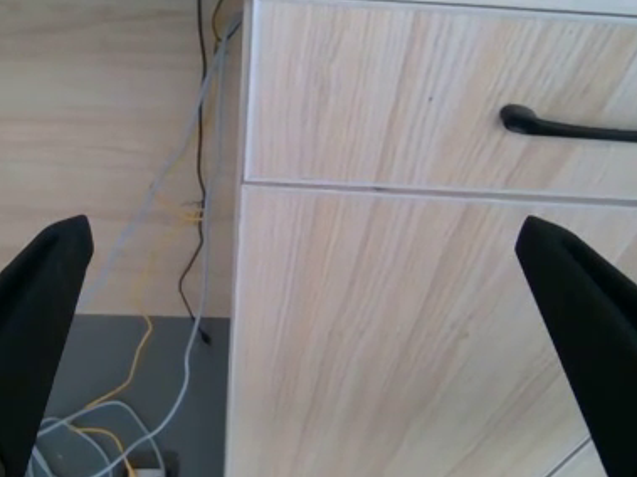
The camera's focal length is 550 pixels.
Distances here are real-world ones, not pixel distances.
distance point column 489, row 167 and point column 121, row 464 Answer: Point column 489, row 167 and point column 121, row 464 sit about 922 mm from each other.
Could you estimate how much farther point column 237, row 442 is from the camera than point column 489, row 167? Answer: Along the viewing axis, point column 237, row 442 lies beyond point column 489, row 167 by 276 mm.
Distance between point column 42, row 254 and the drawer at column 454, row 111 please Answer: The drawer at column 454, row 111 lies at a distance from point column 42, row 254 of about 303 mm.
Point column 237, row 442 from point column 103, row 299, distance? Answer: Straight-line distance, point column 237, row 442 to point column 103, row 299: 660 mm.
Going by depth from the camera, is the drawer at column 454, row 111 the nearer one relative to point column 599, row 200? Answer: yes
am i right that point column 103, row 299 is further from camera than point column 42, row 254 Answer: yes
Range to point column 121, row 464? Answer: In this image, the depth of point column 121, row 464 is roughly 1028 mm.
